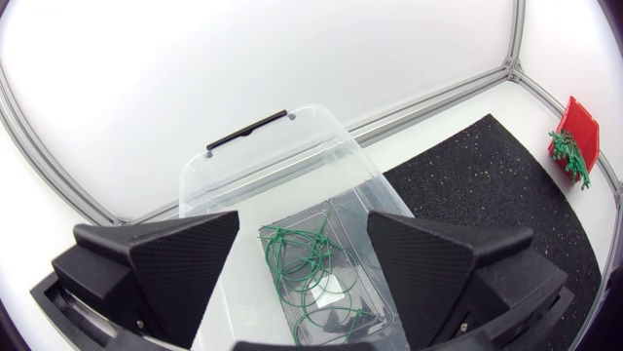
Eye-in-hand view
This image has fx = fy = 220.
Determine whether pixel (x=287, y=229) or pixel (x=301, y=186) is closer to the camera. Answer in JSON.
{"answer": "pixel (x=287, y=229)"}
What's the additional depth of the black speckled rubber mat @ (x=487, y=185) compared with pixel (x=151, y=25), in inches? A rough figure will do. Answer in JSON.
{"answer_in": 3}
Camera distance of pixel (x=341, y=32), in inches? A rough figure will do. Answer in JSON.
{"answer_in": 12}
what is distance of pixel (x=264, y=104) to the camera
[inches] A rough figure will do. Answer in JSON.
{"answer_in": 14}
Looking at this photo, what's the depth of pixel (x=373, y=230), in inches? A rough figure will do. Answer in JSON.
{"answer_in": 4}
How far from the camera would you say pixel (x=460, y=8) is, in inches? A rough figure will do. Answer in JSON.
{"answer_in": 13}
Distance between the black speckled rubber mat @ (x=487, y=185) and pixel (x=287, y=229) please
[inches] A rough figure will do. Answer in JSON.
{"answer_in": 15}
